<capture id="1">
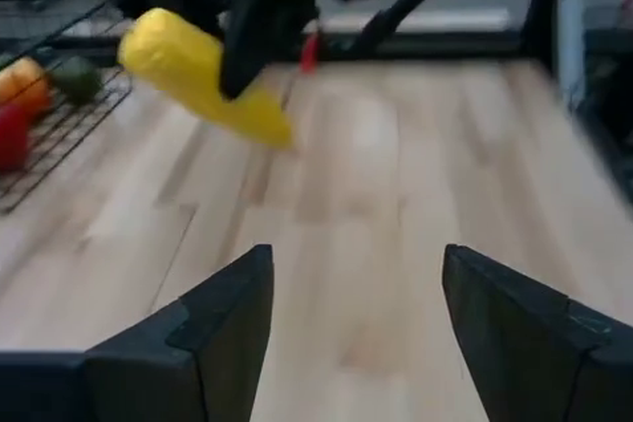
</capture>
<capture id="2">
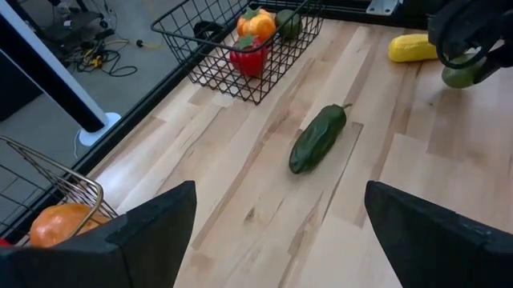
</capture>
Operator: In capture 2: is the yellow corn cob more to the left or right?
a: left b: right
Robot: b
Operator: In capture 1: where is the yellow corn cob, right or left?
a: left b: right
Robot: a
